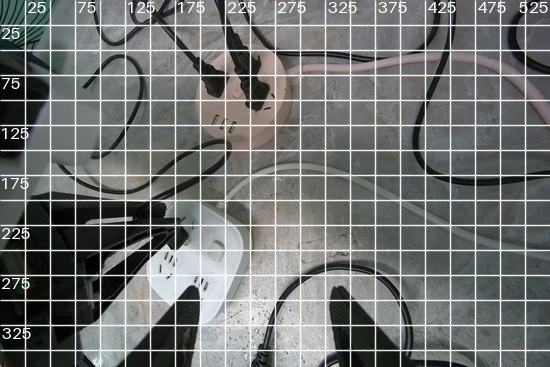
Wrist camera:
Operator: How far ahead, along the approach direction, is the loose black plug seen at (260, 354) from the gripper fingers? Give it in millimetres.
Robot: 39mm
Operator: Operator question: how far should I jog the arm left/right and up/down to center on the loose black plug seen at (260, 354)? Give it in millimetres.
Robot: left 2mm / down 124mm
